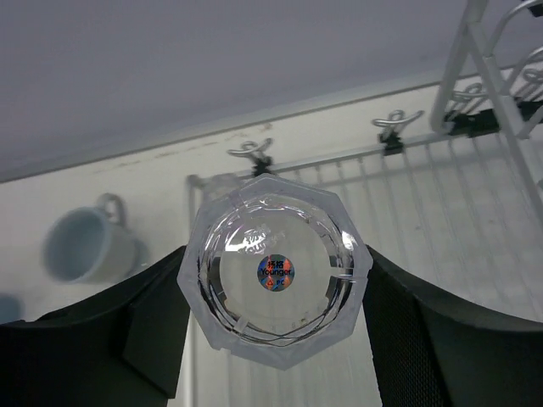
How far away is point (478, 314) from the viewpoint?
0.237 feet

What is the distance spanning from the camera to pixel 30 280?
468 mm

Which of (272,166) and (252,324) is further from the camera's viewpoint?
(272,166)

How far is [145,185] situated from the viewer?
1.584 ft

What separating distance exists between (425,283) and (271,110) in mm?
432

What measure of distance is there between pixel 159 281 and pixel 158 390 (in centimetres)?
3.3

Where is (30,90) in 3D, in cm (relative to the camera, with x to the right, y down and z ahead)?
(-31.9, -15.2, 42.3)

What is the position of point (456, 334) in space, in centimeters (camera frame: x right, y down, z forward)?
(3.5, 2.5, 6.5)

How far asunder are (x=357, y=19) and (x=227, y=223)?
0.351 meters

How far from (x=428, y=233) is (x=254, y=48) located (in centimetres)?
29.6

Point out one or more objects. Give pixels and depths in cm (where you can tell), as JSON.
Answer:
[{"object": "light blue mug", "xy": [86, 246], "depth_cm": 39.5}, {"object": "clear faceted glass", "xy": [273, 271]}]

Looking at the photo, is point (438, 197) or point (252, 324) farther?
point (438, 197)

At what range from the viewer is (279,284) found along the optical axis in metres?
0.126

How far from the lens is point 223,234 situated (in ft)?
0.414

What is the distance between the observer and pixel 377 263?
0.119 m

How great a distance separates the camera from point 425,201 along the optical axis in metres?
0.383

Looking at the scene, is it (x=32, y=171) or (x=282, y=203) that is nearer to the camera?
(x=282, y=203)

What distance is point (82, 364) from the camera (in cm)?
6.3
